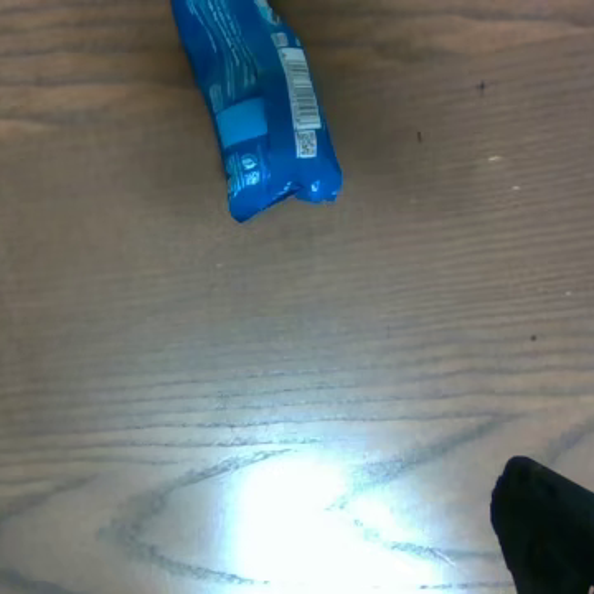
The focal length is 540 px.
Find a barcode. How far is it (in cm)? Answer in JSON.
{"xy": [294, 65], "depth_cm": 23.3}
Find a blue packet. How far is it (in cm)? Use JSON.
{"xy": [248, 58], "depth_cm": 23.2}
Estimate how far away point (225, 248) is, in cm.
27.2
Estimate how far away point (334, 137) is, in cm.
26.5
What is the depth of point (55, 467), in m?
0.284
